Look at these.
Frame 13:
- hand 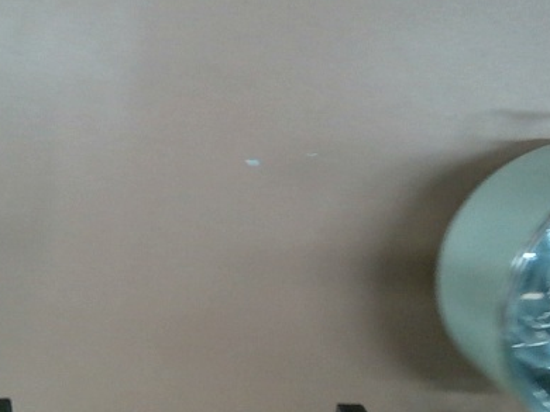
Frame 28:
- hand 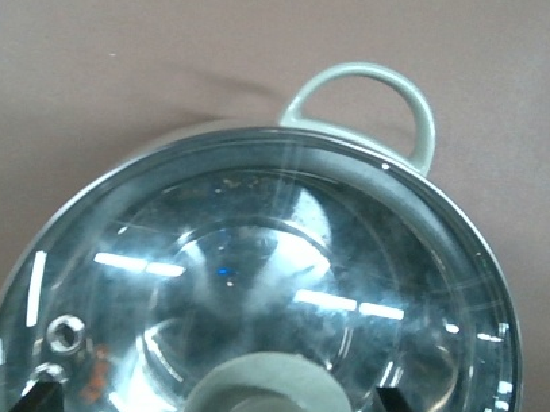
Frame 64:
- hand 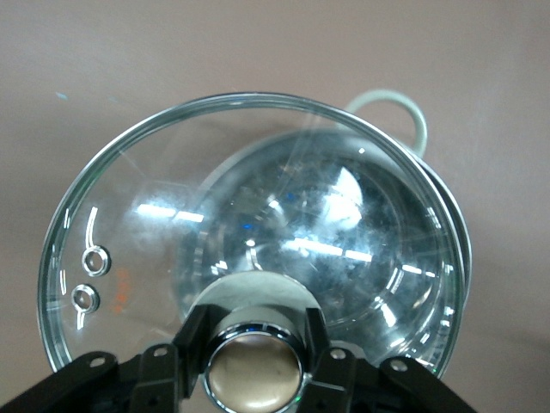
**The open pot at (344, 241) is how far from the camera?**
251mm

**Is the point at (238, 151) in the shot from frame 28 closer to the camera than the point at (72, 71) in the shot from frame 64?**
yes

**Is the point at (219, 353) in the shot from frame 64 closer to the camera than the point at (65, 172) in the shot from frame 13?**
yes

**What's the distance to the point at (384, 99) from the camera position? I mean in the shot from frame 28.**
357mm

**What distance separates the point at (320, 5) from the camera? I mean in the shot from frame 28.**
344mm

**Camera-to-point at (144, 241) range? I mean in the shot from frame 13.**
526mm

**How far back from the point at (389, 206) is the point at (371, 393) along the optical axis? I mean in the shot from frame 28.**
56mm

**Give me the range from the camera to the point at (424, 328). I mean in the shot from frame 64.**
205mm

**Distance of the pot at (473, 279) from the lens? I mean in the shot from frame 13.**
477mm

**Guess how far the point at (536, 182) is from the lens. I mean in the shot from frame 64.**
386mm

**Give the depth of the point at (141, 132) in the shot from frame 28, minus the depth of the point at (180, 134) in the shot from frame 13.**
-175mm

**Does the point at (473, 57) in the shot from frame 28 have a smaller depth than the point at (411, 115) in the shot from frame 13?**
yes

